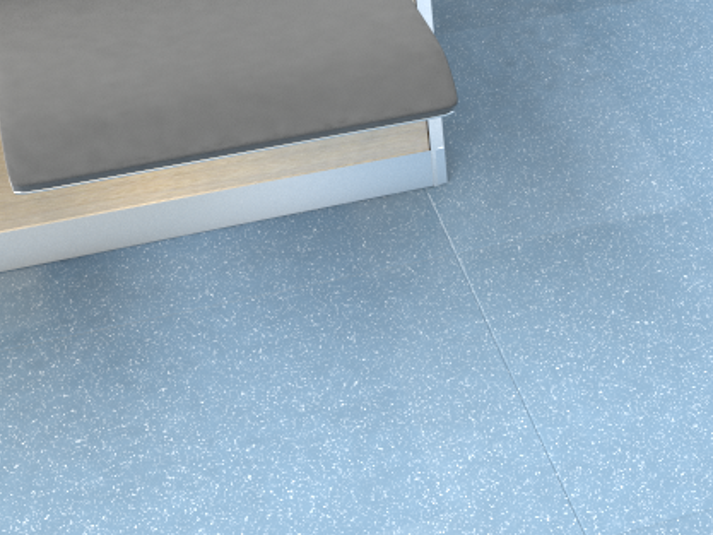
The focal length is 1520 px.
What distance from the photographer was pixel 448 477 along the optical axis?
5.93 feet

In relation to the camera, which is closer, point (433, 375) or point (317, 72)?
point (317, 72)

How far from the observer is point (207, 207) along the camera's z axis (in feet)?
6.90

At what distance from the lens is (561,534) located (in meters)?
1.75

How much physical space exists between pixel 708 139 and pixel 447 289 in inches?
20.0

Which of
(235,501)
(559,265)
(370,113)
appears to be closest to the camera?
(370,113)

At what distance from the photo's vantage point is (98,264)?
2.08m

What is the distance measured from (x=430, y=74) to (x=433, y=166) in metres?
0.46

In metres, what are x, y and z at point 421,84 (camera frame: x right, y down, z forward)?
(0.07, -0.21, 1.70)

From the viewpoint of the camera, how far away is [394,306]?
2007mm

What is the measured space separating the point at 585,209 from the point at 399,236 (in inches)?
10.6

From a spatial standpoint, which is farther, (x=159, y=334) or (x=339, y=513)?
(x=159, y=334)

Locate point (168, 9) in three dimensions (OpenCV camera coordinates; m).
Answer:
(-0.22, -0.31, 1.83)

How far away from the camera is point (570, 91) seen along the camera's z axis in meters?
2.33

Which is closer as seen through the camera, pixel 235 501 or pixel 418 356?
pixel 235 501

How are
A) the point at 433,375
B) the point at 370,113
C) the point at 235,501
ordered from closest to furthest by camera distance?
the point at 370,113
the point at 235,501
the point at 433,375

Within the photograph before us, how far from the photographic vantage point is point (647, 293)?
201cm

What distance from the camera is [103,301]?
203 centimetres

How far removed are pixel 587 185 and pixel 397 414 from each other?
0.50m

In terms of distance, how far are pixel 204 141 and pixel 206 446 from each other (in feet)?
1.31

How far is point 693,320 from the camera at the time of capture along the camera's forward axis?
6.48 feet

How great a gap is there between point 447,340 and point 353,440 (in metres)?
0.20

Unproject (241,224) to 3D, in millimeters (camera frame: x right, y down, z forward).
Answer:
(-157, -60, 2126)
